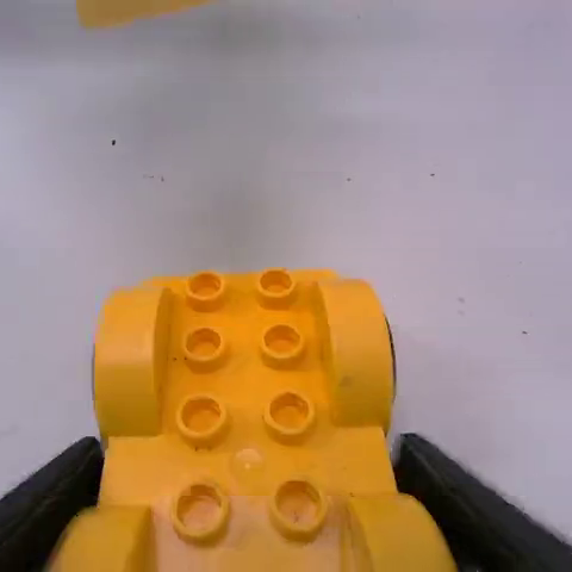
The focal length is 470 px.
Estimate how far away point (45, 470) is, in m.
0.077
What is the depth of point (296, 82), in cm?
22.1
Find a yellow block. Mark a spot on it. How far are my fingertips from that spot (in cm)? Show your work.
Where the fingertips would meet: pixel (252, 462), depth: about 9.5 cm
Yellow block: pixel (243, 386), depth: about 8.8 cm
Ahead = object depth - fingertip depth = 8.8 - 9.5 = -0.7 cm
Right of the fingertips: about -0.2 cm
Down from the fingertips: about -1.7 cm
Distance = sqrt(ahead^2 + right^2 + down^2) = sqrt((-0.7)^2 + (-0.2)^2 + (-1.7)^2) = 1.8 cm
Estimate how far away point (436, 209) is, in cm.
15.8
